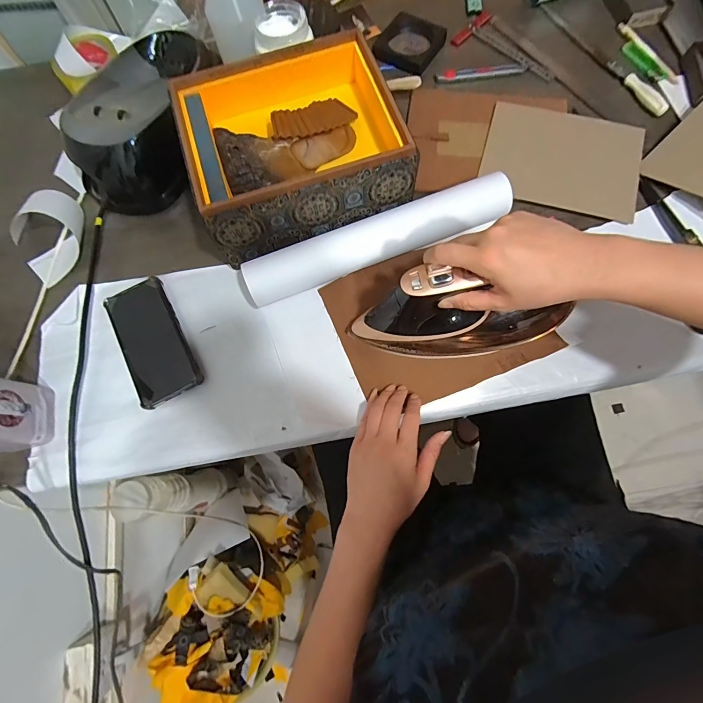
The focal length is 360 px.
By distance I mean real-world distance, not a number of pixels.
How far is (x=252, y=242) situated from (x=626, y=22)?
698 millimetres

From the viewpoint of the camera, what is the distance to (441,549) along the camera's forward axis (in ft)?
1.144

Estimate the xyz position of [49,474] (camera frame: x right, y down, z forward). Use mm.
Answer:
(-363, 148, 438)

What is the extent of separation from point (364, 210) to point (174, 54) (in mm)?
401

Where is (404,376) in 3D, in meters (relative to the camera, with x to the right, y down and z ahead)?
(0.068, 0.032, 0.469)

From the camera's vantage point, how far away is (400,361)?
47.6 cm

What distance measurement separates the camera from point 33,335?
478 millimetres

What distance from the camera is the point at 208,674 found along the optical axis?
71.6cm

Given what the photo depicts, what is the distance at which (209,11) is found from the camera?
477mm

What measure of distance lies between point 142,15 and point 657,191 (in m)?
0.816

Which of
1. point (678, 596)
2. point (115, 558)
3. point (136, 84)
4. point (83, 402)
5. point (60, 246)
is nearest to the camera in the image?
point (678, 596)

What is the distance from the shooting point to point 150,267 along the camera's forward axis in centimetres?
51.9

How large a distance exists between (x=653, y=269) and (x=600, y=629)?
246mm

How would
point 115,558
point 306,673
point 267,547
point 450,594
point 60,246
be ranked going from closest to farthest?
point 450,594 < point 306,673 < point 60,246 < point 115,558 < point 267,547

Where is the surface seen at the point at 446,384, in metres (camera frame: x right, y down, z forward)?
(0.119, 0.042, 0.456)

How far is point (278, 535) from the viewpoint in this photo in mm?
1052

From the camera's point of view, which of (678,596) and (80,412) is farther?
(80,412)

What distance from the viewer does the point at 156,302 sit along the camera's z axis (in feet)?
1.583

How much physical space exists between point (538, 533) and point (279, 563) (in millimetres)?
930

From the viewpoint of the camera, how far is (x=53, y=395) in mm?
459

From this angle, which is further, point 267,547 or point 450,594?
point 267,547

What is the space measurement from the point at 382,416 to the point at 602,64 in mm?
654
